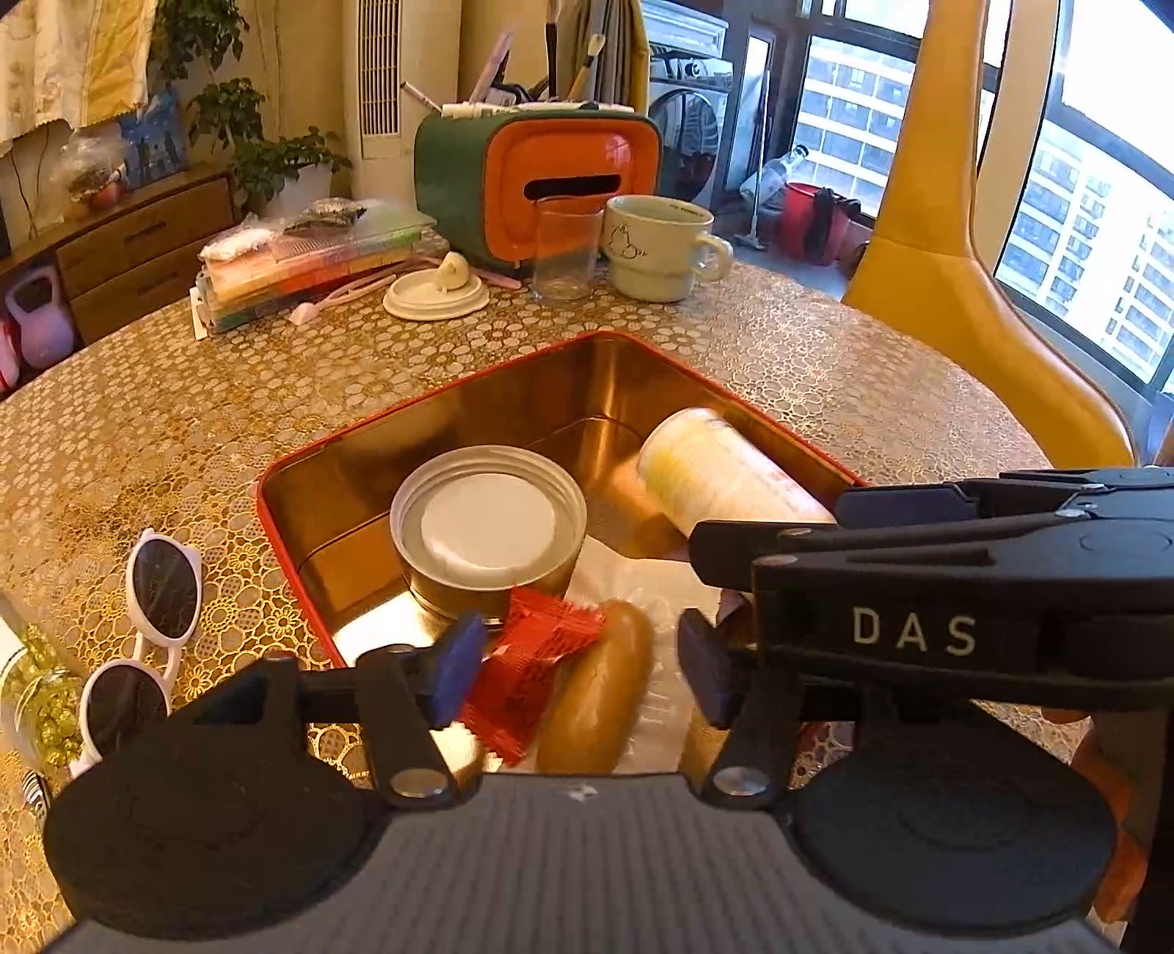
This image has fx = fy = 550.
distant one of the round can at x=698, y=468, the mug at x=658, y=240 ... the mug
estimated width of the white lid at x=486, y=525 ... 52 millimeters
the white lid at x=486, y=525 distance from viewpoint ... 211 millimeters
